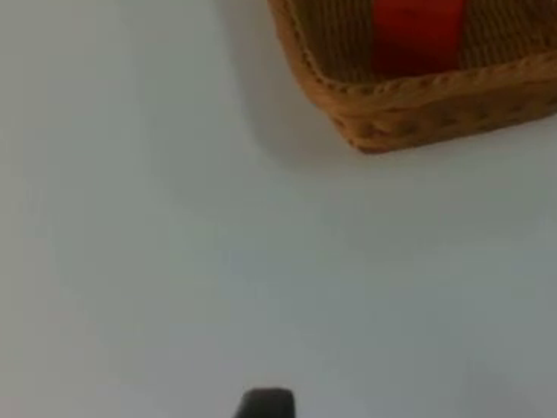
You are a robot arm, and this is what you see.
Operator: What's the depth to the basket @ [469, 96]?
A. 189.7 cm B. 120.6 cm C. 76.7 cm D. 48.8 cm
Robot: D.
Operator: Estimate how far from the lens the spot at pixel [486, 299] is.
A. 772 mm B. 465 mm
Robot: B.
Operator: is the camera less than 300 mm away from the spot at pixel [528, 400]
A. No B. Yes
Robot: A.
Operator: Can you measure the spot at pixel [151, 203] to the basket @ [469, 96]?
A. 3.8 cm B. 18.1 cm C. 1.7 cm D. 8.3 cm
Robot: B.
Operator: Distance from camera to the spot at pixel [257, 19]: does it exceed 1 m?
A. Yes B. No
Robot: B.
